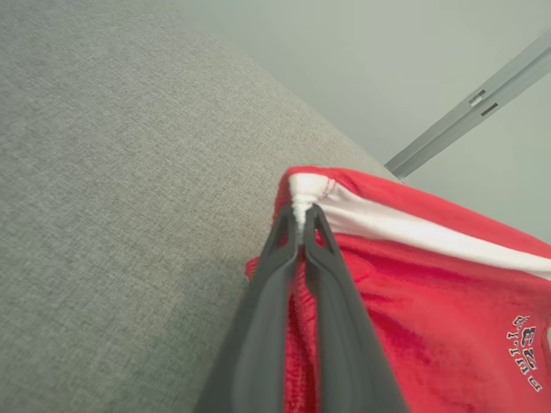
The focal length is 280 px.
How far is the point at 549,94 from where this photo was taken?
0.48 metres

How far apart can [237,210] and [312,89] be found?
0.50 meters

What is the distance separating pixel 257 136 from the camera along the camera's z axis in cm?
21.9

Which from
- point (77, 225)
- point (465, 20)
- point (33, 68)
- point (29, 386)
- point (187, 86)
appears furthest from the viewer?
point (465, 20)

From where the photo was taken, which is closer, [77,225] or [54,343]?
[54,343]

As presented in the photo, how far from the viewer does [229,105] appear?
0.729 ft

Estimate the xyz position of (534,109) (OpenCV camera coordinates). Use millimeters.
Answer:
(518, -195, 507)

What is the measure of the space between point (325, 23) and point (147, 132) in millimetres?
485

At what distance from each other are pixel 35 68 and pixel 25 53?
0.043 ft

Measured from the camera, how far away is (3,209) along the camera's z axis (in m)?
0.11

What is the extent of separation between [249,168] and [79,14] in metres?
0.16

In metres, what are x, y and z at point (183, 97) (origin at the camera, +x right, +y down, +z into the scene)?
(-0.064, -0.077, 0.198)

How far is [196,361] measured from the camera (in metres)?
0.12

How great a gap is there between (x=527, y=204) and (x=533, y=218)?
4.9 centimetres

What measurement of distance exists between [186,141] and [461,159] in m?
0.65

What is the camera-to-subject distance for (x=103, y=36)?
188 millimetres

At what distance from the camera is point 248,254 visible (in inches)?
6.14

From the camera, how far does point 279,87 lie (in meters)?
0.29

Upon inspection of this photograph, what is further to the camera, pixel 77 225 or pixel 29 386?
pixel 77 225

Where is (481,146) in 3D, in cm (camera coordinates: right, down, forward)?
(45.6, -13.2, 58.1)

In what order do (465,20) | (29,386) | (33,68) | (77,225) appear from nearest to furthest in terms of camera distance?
(29,386) → (77,225) → (33,68) → (465,20)

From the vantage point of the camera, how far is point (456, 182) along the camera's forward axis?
64.7 centimetres

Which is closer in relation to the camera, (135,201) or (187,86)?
(135,201)
